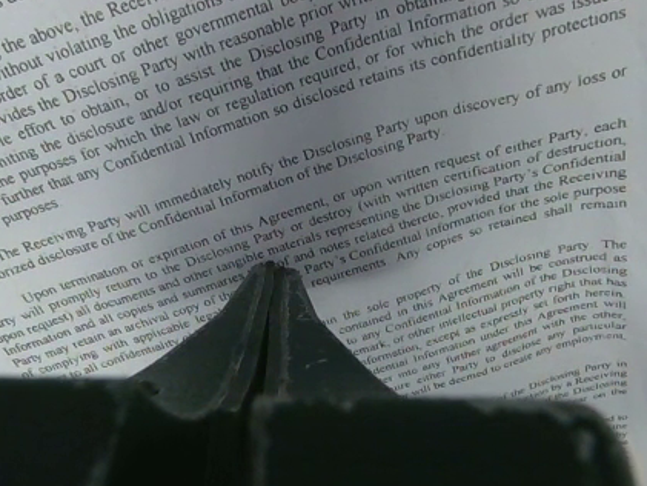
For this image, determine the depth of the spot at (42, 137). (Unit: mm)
125 mm
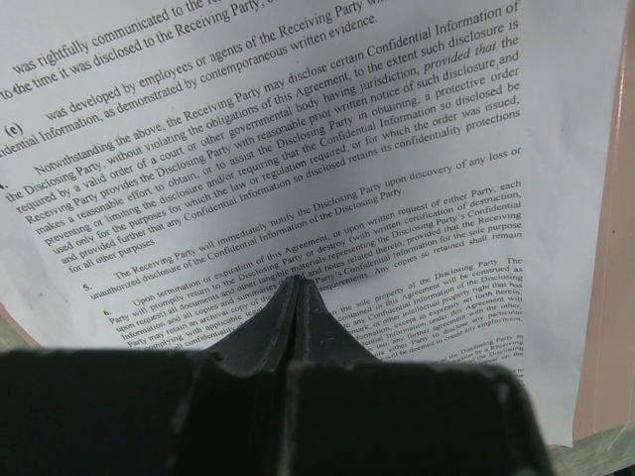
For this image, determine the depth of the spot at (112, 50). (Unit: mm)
105 mm
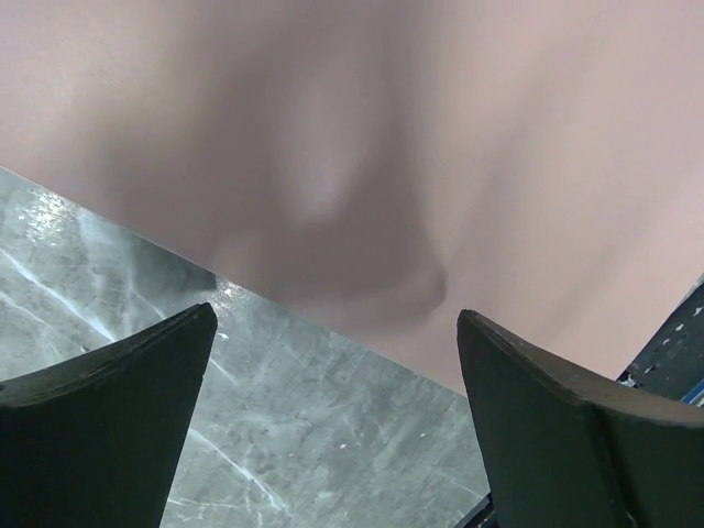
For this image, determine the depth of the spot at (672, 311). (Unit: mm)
247 mm
